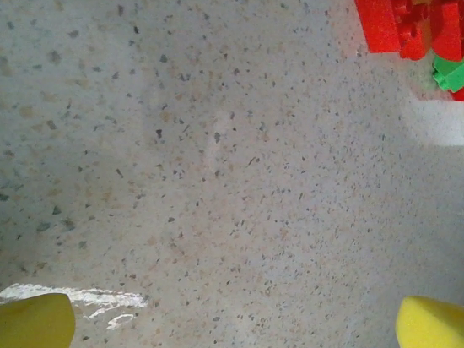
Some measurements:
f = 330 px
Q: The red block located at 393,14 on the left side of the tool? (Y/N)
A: N
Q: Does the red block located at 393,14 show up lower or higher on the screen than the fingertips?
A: higher
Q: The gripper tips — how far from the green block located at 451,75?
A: 273 mm
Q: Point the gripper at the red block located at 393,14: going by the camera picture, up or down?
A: up
